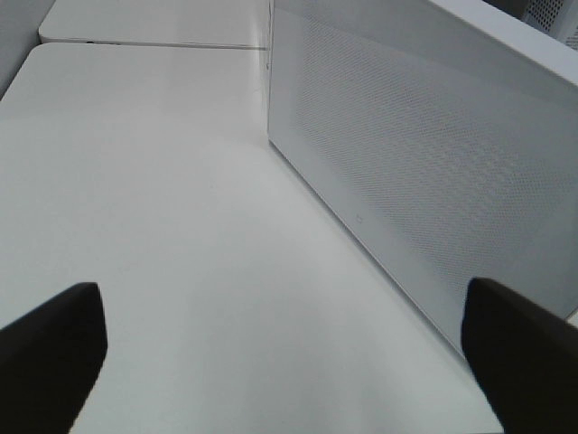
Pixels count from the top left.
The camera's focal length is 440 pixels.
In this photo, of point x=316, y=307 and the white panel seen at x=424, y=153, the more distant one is point x=316, y=307.
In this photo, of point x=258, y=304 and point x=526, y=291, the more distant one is point x=258, y=304.
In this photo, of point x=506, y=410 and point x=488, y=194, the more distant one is point x=488, y=194.
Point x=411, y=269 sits three hundred ninety-three millimetres from the camera.
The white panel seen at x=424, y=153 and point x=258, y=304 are one hundred ninety-two millimetres apart.
